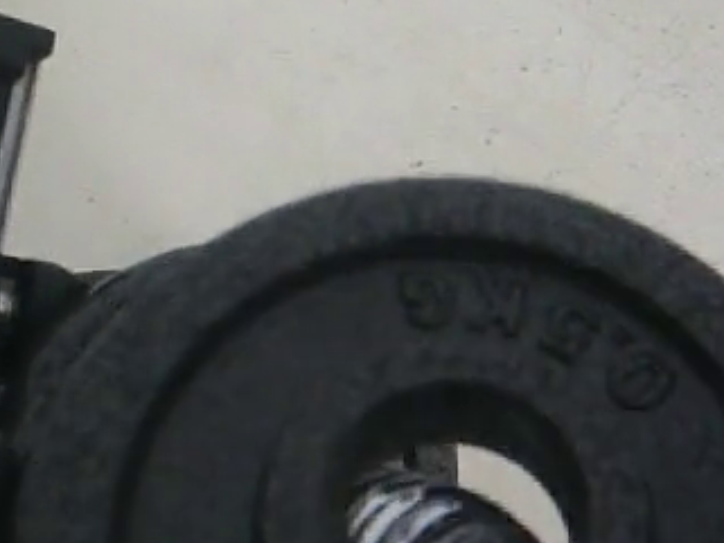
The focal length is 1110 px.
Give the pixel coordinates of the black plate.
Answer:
(438, 503)

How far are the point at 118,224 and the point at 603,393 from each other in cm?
37.8

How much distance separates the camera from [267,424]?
0.106 metres

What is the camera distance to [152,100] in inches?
18.37

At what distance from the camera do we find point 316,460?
10.4 cm

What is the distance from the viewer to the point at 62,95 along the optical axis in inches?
19.62

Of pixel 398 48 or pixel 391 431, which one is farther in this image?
pixel 398 48

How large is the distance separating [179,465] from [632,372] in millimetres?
43

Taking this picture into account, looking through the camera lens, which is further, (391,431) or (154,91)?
(154,91)

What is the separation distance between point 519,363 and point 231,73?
358 millimetres

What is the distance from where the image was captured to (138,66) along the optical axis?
0.475 metres

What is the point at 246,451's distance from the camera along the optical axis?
106mm

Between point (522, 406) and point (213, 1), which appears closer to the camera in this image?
point (522, 406)

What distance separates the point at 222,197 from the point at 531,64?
0.135 meters

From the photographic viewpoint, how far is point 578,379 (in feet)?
0.343

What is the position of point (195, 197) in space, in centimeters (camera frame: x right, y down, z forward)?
(-6.5, -2.9, 44.2)

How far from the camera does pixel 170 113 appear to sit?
459 mm

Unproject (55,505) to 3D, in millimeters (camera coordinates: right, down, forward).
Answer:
(-27, 21, 104)
